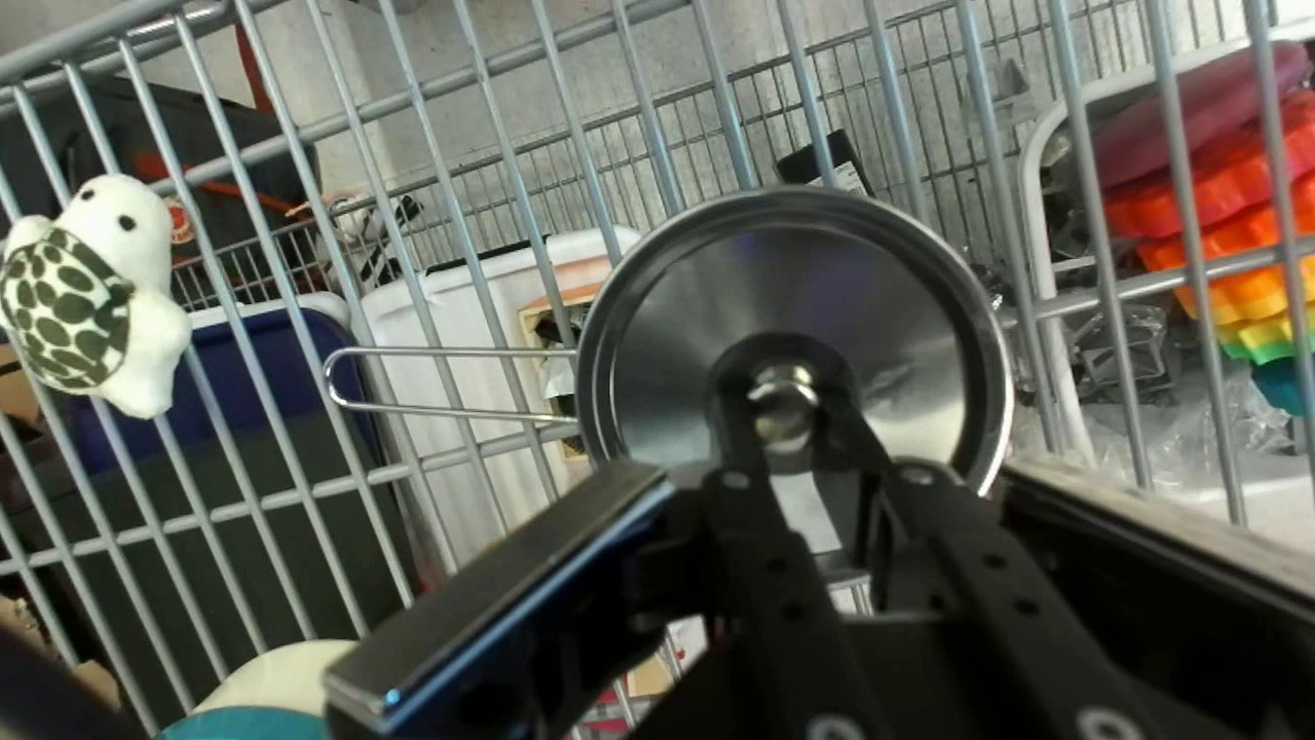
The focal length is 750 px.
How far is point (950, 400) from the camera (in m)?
0.180
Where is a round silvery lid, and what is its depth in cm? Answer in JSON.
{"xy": [787, 260], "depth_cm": 17.7}
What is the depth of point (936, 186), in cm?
79.8
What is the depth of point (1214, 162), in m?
0.497
